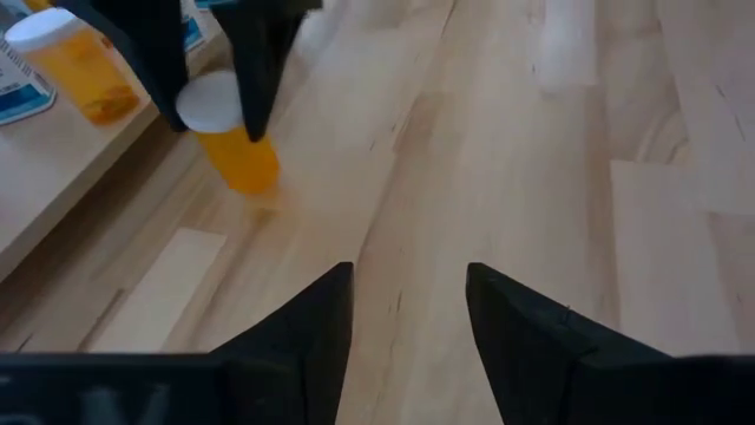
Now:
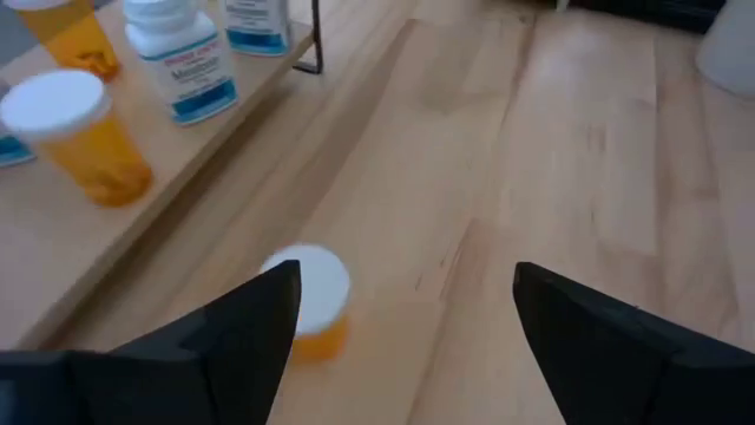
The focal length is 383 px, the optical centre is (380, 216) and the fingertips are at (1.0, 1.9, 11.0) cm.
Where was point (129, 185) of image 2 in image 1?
[117, 102]
